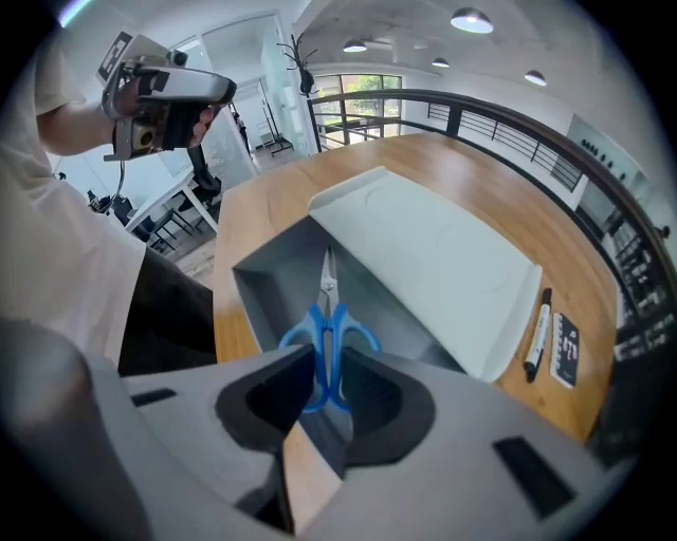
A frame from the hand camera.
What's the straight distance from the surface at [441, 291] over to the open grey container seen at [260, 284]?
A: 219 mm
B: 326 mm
A
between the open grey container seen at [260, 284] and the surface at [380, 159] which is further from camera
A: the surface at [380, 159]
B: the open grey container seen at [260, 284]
A
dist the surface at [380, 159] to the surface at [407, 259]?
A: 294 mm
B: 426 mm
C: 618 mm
B
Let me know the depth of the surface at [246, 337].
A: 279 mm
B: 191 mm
B
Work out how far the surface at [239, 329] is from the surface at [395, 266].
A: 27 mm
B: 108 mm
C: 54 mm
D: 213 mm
D
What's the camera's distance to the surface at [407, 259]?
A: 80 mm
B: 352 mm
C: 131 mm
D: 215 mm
C
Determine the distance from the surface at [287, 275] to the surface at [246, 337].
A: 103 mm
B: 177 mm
A
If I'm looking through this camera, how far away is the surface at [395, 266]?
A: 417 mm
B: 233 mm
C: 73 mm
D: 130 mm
D
